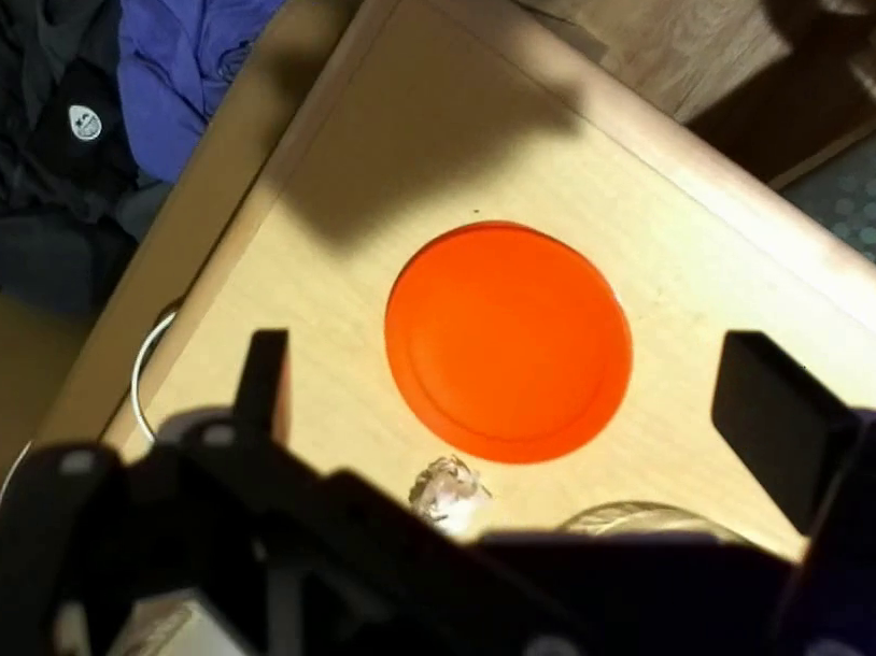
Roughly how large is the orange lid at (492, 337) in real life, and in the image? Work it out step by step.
True span ≈ 15.3 cm
Edges: (394, 288), (620, 401)
Apparent span = √((620 − 394)² + (401 − 288)²) = 253 px
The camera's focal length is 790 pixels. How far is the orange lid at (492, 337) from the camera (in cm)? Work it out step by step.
Depth = focal length × true span / apparent span = 790 × 15.3 / 253 = 47.8 cm
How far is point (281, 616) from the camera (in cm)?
9.9
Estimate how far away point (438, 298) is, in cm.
49.7
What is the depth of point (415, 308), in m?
0.50
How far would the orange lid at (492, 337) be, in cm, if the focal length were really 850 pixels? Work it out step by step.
Depth = focal length × true span / apparent span = 850 × 15.3 / 253 = 51.4 cm
